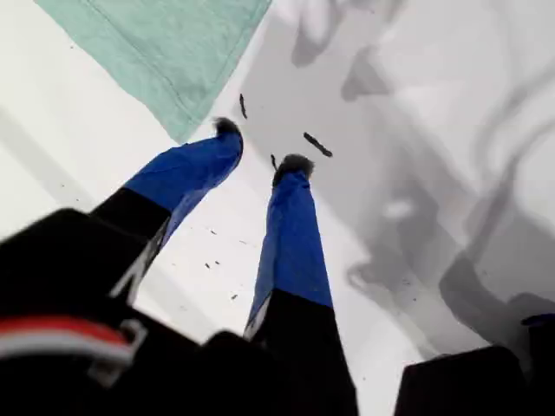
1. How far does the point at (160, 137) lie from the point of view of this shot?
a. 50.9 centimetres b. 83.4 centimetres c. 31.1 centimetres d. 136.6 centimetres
c
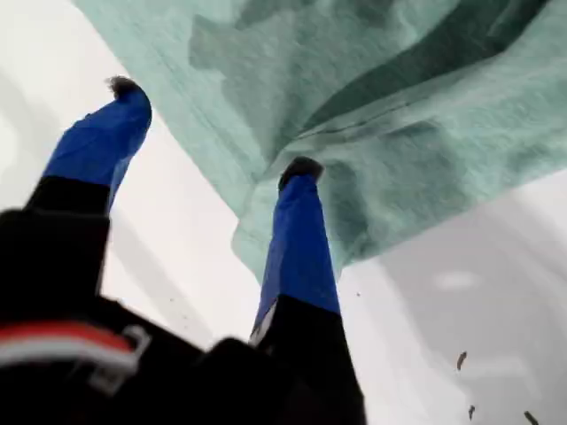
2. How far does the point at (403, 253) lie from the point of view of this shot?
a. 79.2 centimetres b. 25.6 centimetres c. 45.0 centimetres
b
